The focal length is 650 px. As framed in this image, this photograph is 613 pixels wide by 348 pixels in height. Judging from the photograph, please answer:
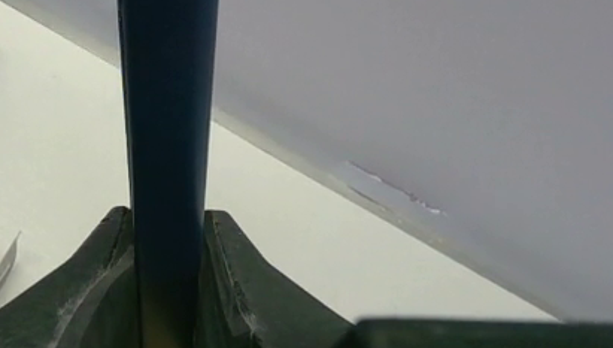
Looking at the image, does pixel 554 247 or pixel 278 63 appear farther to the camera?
pixel 554 247

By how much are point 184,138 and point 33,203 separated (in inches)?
15.82

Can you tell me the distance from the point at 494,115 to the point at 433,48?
0.078 metres

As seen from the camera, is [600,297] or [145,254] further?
[600,297]

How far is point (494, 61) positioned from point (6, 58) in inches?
16.01

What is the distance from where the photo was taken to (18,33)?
556 millimetres

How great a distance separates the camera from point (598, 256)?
0.631 m

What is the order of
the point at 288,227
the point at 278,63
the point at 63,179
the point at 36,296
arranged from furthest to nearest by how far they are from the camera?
the point at 278,63 → the point at 288,227 → the point at 63,179 → the point at 36,296

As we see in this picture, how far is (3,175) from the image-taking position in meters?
0.450

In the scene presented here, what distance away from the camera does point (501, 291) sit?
0.629 metres

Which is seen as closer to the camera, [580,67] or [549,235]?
[580,67]

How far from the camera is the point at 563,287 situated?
0.659m

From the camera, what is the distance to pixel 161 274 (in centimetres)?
10.8

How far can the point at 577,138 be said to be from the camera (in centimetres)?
56.4

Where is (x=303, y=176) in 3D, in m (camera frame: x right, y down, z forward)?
(-0.005, 0.002, 0.608)

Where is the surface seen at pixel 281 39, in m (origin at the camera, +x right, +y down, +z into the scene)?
(-0.024, -0.119, 0.578)

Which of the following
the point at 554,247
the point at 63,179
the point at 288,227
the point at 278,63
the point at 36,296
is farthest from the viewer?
the point at 554,247

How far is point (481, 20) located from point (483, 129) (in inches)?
3.93

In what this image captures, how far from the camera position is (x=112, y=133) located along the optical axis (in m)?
0.531

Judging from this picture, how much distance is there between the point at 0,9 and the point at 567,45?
483 millimetres

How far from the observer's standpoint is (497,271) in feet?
2.126

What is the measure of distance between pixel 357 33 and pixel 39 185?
0.288m

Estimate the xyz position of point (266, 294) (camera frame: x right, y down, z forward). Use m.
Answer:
(-0.006, 0.017, 0.093)
